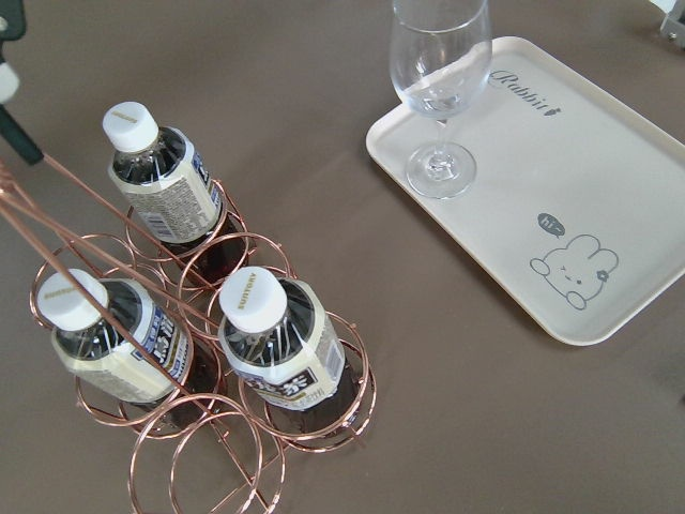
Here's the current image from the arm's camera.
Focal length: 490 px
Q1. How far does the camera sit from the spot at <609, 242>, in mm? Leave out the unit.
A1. 442

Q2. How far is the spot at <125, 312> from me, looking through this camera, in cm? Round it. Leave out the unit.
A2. 29

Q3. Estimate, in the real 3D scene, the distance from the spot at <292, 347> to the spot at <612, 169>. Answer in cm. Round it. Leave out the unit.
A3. 38

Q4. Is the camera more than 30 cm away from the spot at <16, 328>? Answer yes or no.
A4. Yes.

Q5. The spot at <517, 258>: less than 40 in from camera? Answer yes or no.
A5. Yes.

